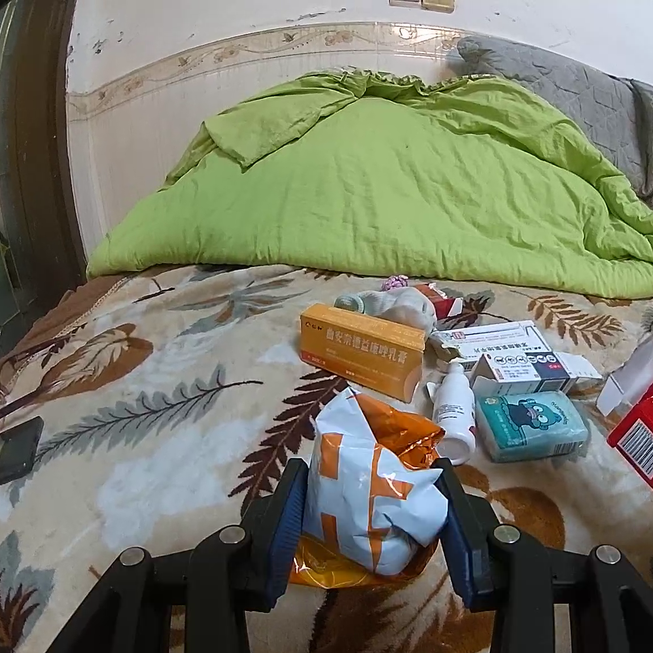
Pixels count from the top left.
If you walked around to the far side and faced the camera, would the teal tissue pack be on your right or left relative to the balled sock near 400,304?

Left.

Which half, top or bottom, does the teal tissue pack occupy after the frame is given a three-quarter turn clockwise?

Top.

